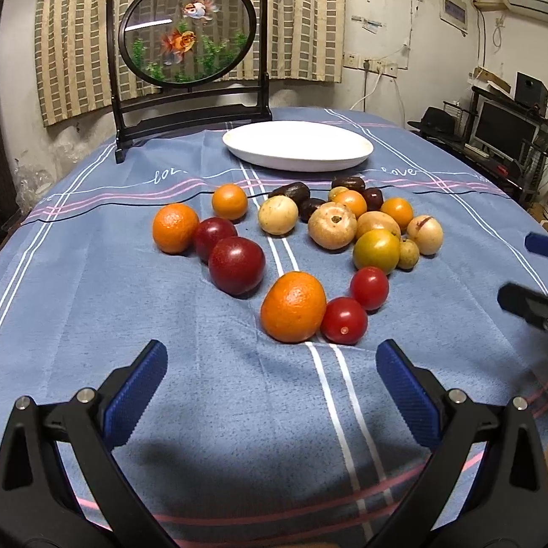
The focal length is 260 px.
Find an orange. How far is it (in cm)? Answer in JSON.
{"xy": [295, 305], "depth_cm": 14.3}
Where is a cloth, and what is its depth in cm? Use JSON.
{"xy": [257, 438], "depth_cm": 11.5}
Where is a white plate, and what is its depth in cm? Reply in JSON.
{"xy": [288, 145], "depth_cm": 44.4}
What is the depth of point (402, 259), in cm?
20.4
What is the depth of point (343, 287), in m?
0.20
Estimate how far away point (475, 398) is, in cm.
11.4
